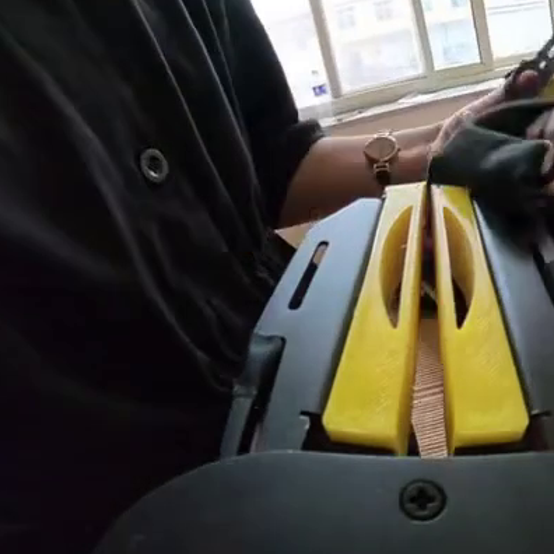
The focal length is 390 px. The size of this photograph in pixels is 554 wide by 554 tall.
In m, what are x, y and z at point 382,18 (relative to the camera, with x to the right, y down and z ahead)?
(0.474, -1.339, 1.708)

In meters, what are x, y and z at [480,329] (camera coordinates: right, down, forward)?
(0.040, 0.012, 0.071)

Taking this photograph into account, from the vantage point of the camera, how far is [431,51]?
175.4 cm

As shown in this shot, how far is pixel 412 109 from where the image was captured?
5.803 ft

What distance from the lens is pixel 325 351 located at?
78 millimetres

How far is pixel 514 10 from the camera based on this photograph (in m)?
1.566

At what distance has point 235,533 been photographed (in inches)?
2.06

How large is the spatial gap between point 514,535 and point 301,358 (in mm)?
48

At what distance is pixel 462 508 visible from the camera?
0.150 feet

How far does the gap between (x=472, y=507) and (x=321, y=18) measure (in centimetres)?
215.6

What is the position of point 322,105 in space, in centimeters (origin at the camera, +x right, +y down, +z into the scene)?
(20.8, -90.7, 197.5)

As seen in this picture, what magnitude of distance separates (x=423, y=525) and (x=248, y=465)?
27 millimetres

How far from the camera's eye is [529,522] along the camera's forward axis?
0.041 m

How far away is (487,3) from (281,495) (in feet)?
7.884

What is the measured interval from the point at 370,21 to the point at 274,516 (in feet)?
7.188

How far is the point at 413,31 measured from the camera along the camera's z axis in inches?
67.90

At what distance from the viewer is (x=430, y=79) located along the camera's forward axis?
5.998 ft
